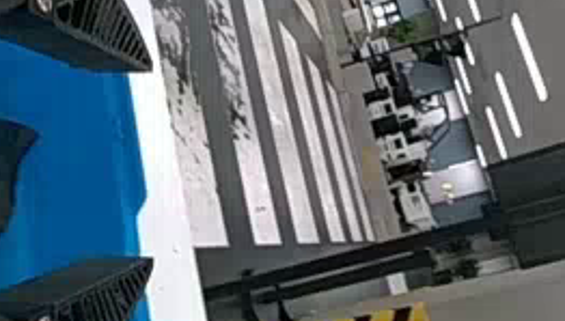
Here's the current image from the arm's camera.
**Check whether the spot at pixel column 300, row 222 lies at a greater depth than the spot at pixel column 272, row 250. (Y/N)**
Y

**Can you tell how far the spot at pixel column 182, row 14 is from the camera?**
2.53 m

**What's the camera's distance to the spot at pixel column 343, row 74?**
7.11 m

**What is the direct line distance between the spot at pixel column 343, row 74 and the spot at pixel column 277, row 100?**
3.64 m

